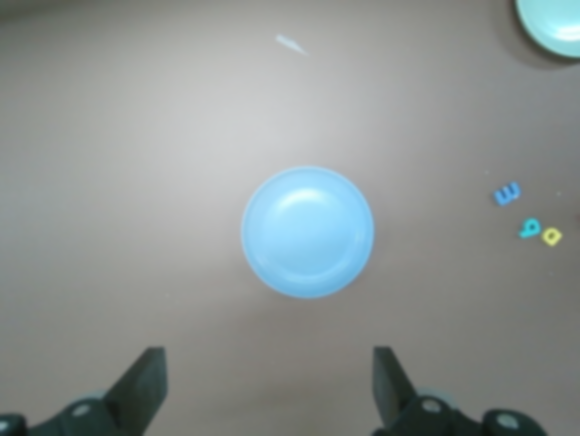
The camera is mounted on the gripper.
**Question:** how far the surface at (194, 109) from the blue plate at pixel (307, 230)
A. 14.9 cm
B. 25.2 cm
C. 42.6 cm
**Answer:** B.

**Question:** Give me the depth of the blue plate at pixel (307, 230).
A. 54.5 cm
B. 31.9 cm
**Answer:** A.

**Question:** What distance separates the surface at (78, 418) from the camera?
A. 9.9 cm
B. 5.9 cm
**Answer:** A.

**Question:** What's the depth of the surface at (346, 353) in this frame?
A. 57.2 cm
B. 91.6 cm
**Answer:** A.

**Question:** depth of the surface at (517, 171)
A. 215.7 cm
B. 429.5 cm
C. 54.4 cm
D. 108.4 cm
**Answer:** C.

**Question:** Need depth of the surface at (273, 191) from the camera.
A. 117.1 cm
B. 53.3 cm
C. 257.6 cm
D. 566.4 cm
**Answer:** B.

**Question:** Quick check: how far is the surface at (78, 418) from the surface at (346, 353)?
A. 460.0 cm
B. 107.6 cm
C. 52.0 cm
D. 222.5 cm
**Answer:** C.

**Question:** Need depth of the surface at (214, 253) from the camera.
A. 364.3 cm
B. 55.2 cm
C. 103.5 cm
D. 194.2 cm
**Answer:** B.

